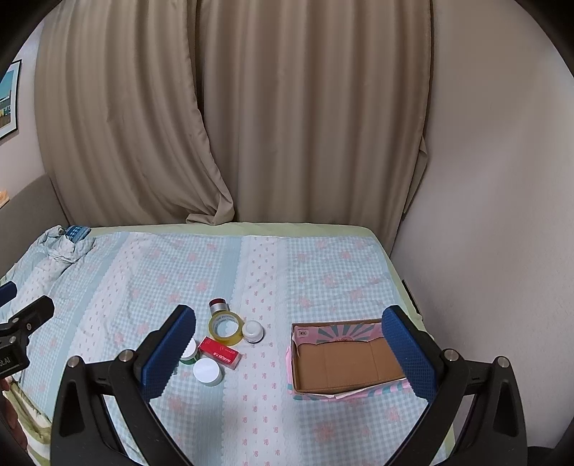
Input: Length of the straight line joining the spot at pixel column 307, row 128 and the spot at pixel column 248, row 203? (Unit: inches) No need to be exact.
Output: Looks like 17in.
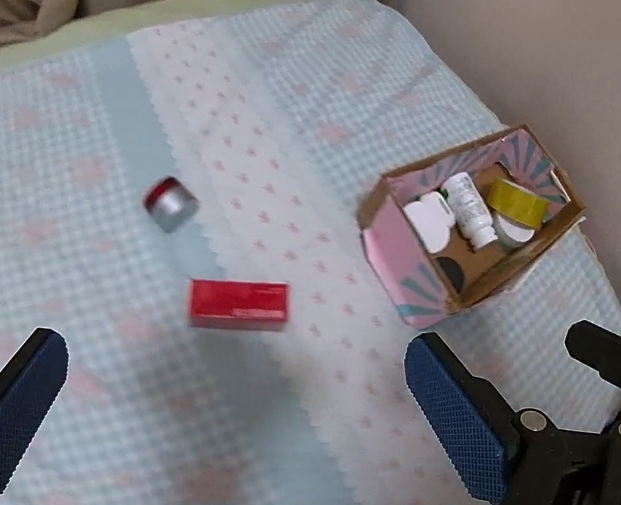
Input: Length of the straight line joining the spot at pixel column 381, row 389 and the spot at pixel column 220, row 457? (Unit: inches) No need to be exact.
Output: Looks like 8in.
